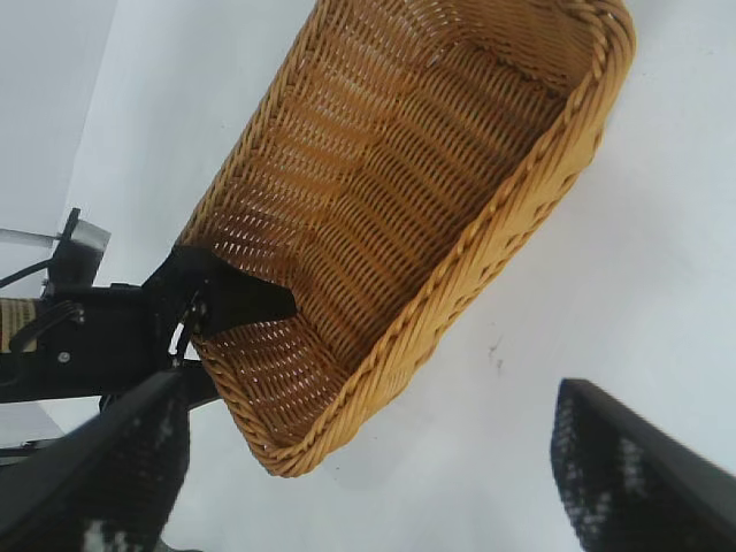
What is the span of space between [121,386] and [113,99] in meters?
0.417

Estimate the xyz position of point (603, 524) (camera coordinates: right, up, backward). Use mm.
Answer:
(39, -45, -101)

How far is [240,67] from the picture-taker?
501mm

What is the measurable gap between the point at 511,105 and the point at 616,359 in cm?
15.1

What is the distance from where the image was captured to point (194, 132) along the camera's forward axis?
0.526 metres

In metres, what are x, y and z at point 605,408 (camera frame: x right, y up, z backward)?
(0.041, -0.026, -0.104)

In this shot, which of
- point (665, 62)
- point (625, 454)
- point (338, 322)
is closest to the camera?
point (625, 454)

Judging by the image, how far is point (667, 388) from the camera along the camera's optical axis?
0.887 feet

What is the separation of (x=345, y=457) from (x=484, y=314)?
0.423 ft

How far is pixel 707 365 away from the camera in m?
0.262

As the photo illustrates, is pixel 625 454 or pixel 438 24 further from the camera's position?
pixel 438 24

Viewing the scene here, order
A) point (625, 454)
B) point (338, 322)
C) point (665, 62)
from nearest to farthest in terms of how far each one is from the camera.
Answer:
point (625, 454) < point (665, 62) < point (338, 322)

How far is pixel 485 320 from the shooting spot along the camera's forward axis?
32.9 cm

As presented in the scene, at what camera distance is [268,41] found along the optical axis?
485 millimetres

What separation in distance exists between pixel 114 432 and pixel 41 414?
23.99 inches

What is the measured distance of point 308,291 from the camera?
0.408 metres

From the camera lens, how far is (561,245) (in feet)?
1.016

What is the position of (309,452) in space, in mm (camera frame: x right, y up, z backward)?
(-30, -93, -289)

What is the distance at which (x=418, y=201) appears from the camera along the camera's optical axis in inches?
14.38

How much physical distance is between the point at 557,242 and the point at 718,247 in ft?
0.239

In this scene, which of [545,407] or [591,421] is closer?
[591,421]

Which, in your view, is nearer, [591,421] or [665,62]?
[591,421]

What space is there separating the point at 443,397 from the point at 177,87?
0.392 meters
